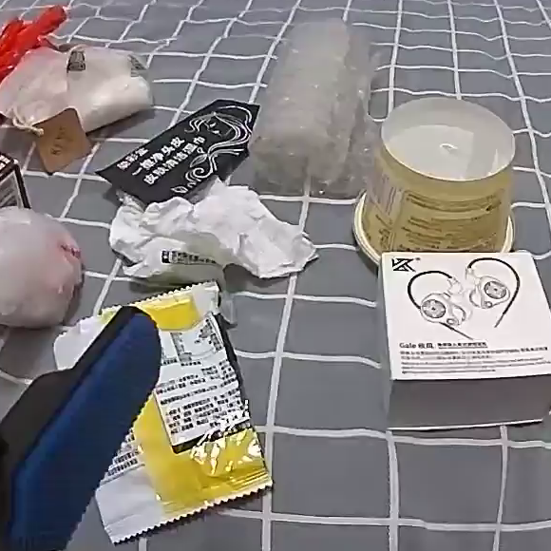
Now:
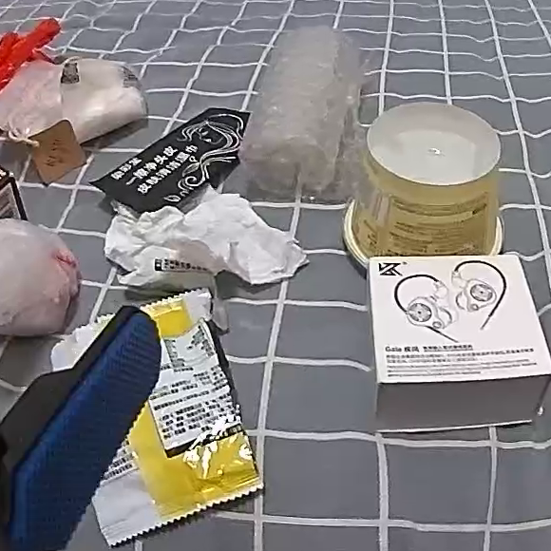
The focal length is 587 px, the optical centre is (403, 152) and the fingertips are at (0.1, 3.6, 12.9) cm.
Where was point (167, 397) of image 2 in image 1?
[174, 392]
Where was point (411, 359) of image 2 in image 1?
[426, 356]
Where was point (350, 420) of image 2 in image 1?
[360, 417]
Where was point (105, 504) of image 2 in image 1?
[109, 501]
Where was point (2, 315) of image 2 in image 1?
[4, 305]
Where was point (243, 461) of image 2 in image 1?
[252, 458]
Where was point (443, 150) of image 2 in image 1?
[458, 146]
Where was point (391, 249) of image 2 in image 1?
[404, 244]
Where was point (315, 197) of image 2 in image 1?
[325, 191]
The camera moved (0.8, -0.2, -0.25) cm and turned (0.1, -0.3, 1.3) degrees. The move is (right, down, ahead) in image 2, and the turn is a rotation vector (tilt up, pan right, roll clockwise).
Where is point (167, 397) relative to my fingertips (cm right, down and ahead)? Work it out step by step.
In image 1: (174, 392)
Lens distortion: too large to triangulate
Depth by eye ≈ 21.3 cm
Right of the camera ≈ -9.7 cm
Down from the camera ≈ 10.2 cm
From the fingertips = (right, down, depth) - fingertips = (-9.7, 10.2, 21.3) - (0.1, 3.6, 12.9) = (-9.8, 6.6, 8.4) cm
Between the fingers? no
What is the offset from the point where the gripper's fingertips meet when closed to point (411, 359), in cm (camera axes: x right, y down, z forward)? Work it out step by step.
In image 1: (426, 356)
Lens distortion: small
With the camera's turn undone = (426, 356) rotated by (-0.1, 0.3, -1.3) degrees = (434, 357)
Disparity in x = 434 - 411 = 23 px
Pixels from centre = 434 - 403 = 31 px
Depth = (focal length * move right - pixels from centre * move ahead) / disparity = (587 * 0.8 - 31 * (-0.25)) / 23 = (469.6 - (-7.75)) / 23 = 477.35 / 23 = 20.8 cm
Right of the camera ≈ 0.3 cm
Down from the camera ≈ 7.7 cm
From the fingertips = (right, down, depth) - fingertips = (0.3, 7.7, 20.8) - (0.1, 3.6, 12.9) = (0.2, 4.1, 7.9) cm
Between the fingers? no
